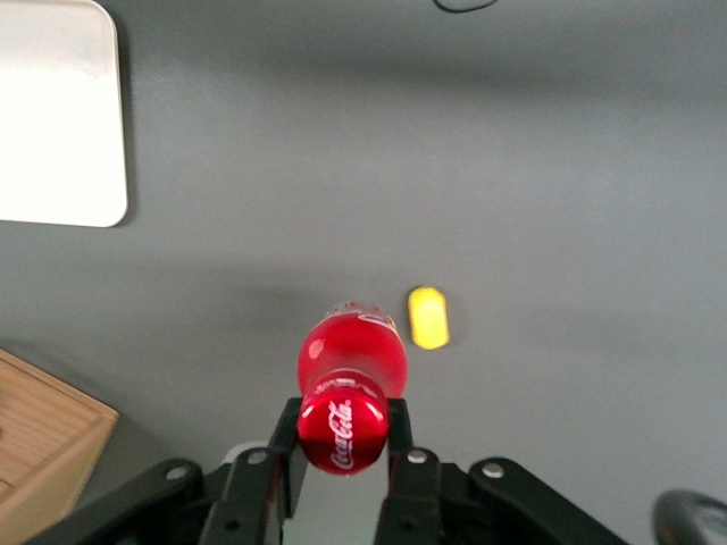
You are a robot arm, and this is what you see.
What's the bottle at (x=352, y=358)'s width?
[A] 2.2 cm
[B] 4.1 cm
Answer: B
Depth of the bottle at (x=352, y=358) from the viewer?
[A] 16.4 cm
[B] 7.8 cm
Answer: A
